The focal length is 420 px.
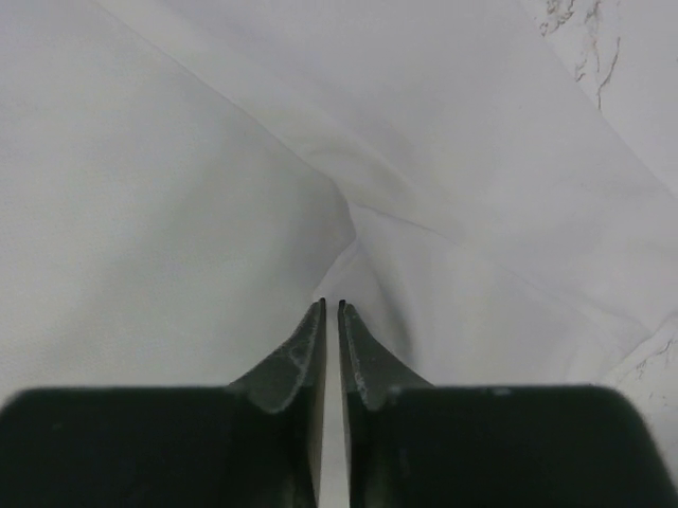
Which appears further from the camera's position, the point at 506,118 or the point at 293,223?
the point at 506,118

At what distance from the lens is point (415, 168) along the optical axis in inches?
6.89

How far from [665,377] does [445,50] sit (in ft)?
0.801

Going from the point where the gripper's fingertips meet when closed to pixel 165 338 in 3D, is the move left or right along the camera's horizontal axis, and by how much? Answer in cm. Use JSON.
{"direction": "left", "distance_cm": 6.0}

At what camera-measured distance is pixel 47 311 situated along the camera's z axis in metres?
0.136

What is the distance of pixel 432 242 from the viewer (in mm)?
183

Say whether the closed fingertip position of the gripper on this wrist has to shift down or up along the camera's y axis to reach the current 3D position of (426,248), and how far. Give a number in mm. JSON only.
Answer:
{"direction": "up", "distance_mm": 24}

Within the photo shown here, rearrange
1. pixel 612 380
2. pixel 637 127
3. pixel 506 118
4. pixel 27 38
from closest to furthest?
pixel 27 38, pixel 506 118, pixel 637 127, pixel 612 380

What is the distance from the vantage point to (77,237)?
0.446 feet

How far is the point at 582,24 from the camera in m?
0.195

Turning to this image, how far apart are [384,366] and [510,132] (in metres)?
0.147

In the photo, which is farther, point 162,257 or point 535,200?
point 535,200

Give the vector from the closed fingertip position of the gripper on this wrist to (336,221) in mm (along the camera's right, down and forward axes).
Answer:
(2, -34, 18)

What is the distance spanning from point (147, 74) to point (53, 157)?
4.0cm

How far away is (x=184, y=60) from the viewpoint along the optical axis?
0.140 meters

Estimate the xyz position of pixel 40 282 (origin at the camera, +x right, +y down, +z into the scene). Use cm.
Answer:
(-9.7, 0.9, 13.4)

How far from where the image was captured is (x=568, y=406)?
0.108ft

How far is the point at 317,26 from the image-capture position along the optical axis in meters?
0.153

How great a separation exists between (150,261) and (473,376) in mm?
155

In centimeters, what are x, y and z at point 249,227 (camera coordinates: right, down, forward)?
(-3.3, -1.0, 15.5)

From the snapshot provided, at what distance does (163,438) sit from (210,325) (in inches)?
5.07

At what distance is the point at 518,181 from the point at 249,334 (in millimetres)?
141

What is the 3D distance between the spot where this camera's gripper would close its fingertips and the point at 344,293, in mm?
24

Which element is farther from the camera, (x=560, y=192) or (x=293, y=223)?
(x=560, y=192)

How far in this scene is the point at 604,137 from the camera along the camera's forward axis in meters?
0.210

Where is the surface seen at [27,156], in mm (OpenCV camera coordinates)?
(-97, -31, 128)

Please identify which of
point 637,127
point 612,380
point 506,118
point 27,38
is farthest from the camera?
point 612,380
